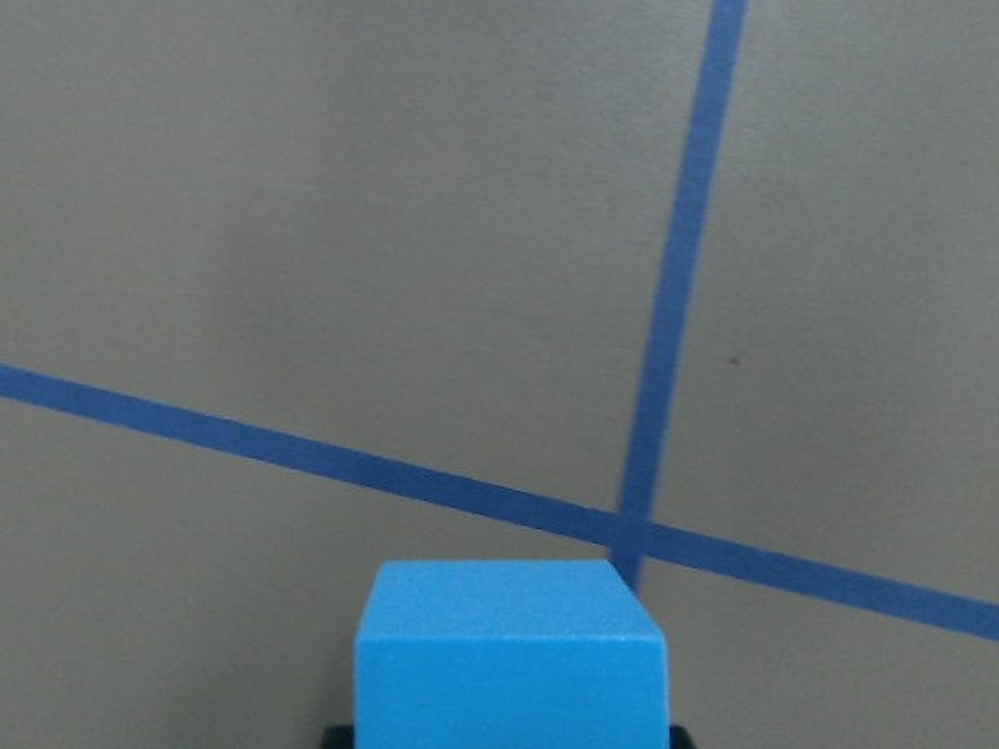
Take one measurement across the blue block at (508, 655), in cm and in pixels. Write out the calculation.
Physical size ≈ 4.8 cm
Opposite edges: (356, 655), (665, 655)
Size in pixels = 665 - 356 = 309 px
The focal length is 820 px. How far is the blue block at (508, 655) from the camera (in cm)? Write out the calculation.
Distance = focal length * physical size / size in pixels = 820 * 4.8 / 309 = 12.7 cm
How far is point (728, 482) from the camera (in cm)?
24.0
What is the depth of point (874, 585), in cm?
23.4
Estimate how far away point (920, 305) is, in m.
0.240
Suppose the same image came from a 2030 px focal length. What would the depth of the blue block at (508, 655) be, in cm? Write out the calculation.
Distance = focal length * physical size / size in pixels = 2030 * 4.8 / 309 = 31.5 cm
